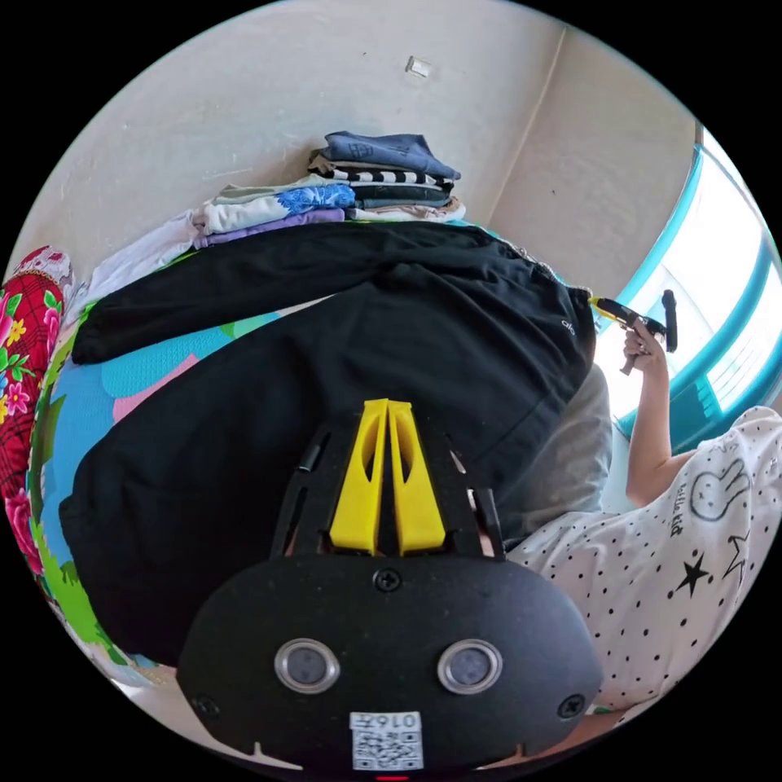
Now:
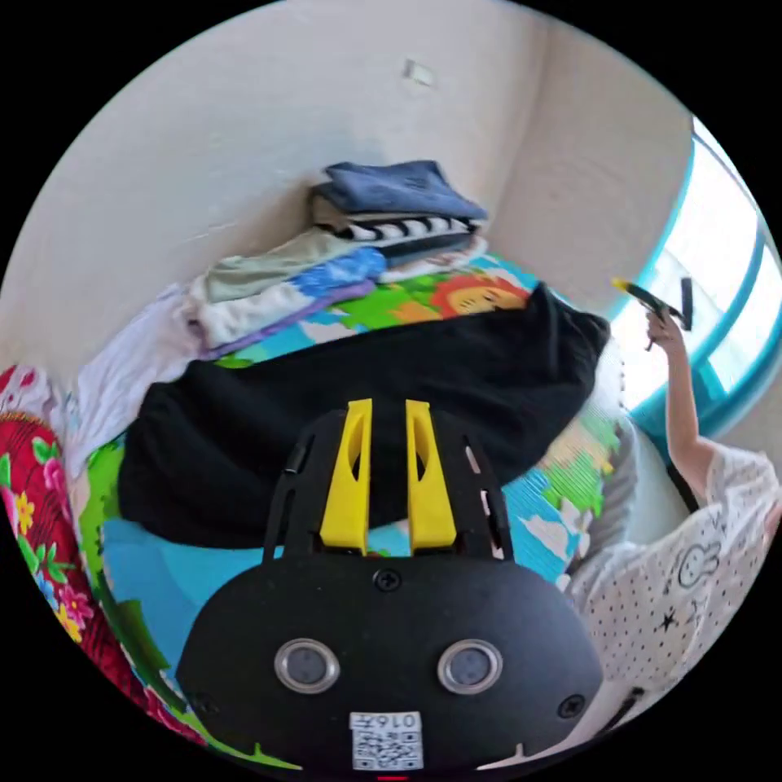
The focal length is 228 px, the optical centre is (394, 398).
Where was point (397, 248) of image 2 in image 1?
[370, 190]
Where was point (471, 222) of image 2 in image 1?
[445, 181]
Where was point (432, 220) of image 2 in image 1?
[407, 173]
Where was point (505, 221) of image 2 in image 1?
[505, 211]
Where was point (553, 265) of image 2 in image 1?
[549, 257]
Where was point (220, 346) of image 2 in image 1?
[212, 234]
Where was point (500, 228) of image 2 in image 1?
[500, 216]
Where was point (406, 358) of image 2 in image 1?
[348, 247]
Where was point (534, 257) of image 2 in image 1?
[531, 248]
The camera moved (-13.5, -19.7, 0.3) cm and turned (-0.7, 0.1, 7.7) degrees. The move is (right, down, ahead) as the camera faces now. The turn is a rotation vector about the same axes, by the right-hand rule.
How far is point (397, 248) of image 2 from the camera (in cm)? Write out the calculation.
Match in image 1: (370, 190)
Lens distortion: too large to triangulate
Estimated depth: about 41.5 cm
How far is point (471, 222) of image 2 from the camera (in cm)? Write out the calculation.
Match in image 1: (445, 181)
Lens distortion: too large to triangulate
Estimated depth: about 45.1 cm
